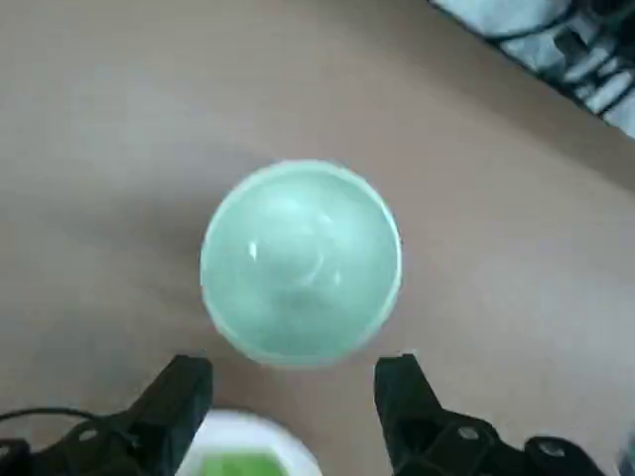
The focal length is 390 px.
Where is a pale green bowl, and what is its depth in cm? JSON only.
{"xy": [301, 260], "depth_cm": 26.8}
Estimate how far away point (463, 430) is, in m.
0.09
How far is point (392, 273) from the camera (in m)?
0.25
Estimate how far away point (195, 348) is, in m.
0.27
